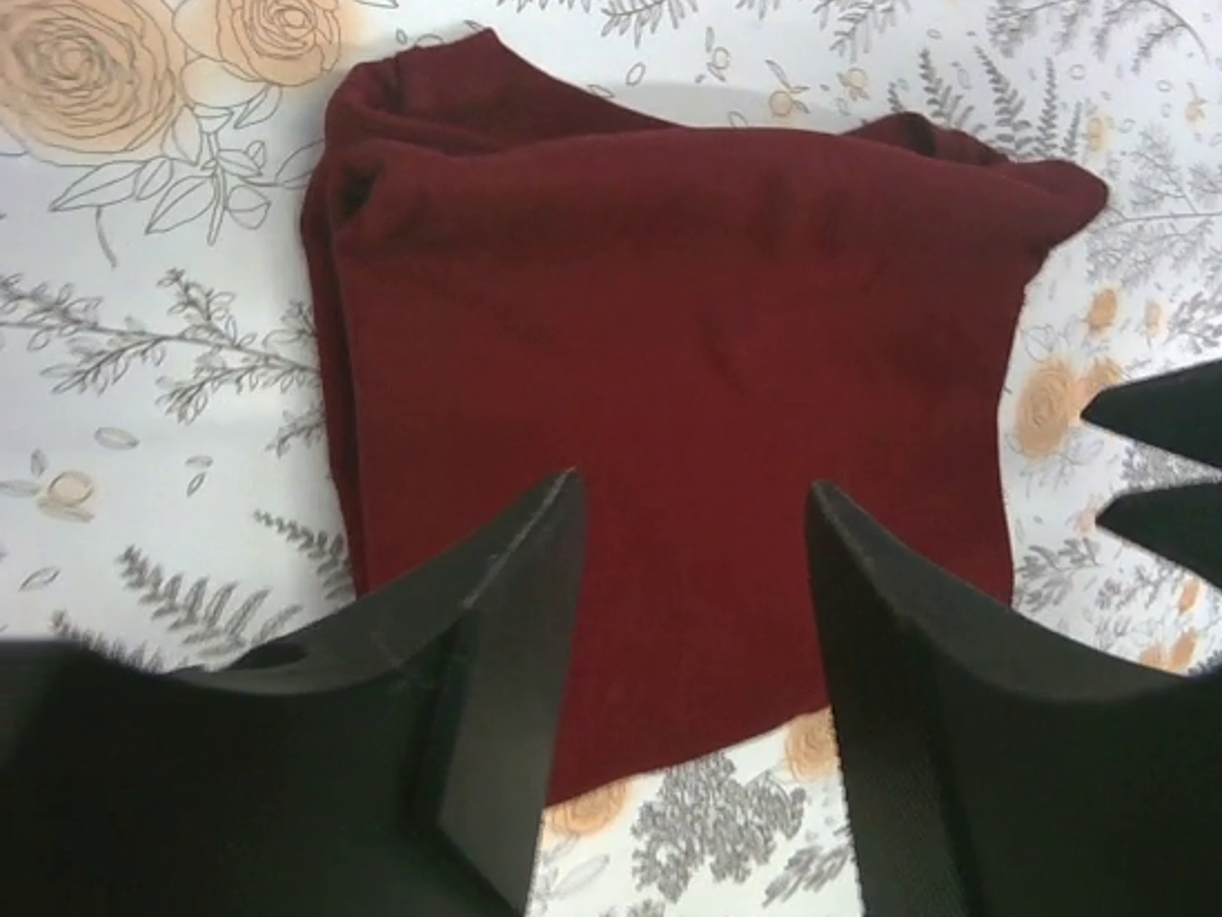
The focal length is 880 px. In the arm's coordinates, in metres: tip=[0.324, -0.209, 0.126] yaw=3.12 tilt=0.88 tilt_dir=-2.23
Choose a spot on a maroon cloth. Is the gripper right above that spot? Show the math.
Maroon cloth: at (720, 321)
Spot straight below the gripper: (487, 403)
Error right in the picture ≈ 0.073 m
Error up in the picture ≈ 0.016 m
Picture right, in the arm's axes = (cos(yaw), sin(yaw)) = (cos(3.12), sin(3.12)) = (-1.000, 0.022)
Picture up, in the arm's axes = (-sin(yaw), cos(yaw)) = (-0.022, -1.000)
Move = error right × picture right + error up × picture up = 0.073 × (-1.000, 0.022) + 0.016 × (-0.022, -1.000) = (-0.073, -0.014) m
New position = tip + move = (0.324, -0.209) + (-0.073, -0.014) = (0.251, -0.223) m
Distance to move = √((-0.073)² + (-0.014)²) = 0.074 m
Lined up (within 0.02 m)? 0.074 ≥ 0.02, so no
